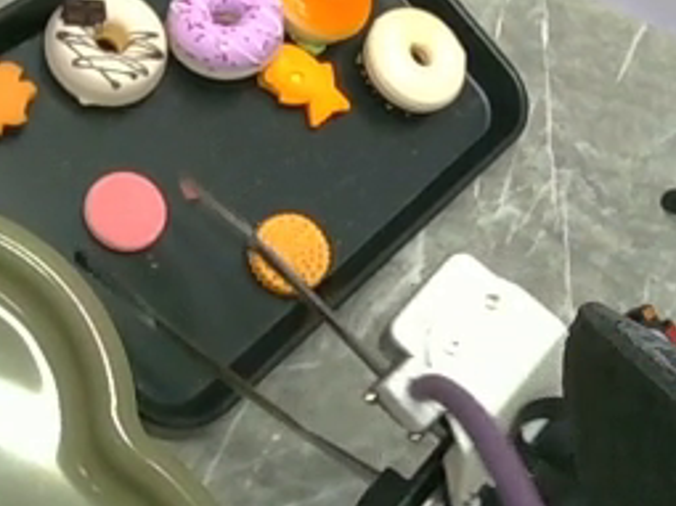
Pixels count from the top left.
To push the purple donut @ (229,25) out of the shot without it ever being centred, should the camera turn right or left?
Right
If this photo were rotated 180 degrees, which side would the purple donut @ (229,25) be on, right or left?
Right
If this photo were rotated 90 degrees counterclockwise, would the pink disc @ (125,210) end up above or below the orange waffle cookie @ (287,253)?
Below
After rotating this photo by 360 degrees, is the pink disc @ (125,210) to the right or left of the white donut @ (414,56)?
Left
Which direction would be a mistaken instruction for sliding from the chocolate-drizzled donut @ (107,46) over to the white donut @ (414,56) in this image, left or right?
Left
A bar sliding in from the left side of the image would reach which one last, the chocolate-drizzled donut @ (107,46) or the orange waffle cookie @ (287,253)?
The orange waffle cookie
